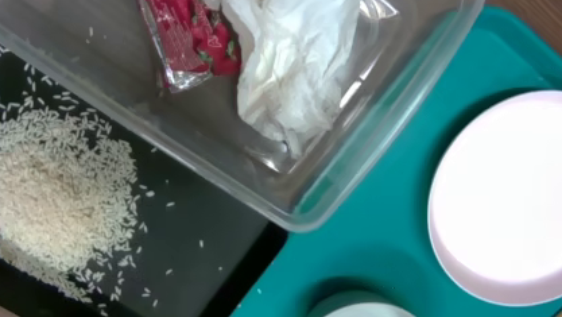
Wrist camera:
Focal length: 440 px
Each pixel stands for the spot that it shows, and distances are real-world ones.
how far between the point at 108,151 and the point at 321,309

22.3 cm

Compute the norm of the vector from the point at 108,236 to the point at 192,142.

11.3 cm

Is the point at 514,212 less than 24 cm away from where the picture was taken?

no

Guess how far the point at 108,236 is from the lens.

36.2 cm

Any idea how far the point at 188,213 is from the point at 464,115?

24.6 cm

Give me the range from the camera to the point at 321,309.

37.5 cm

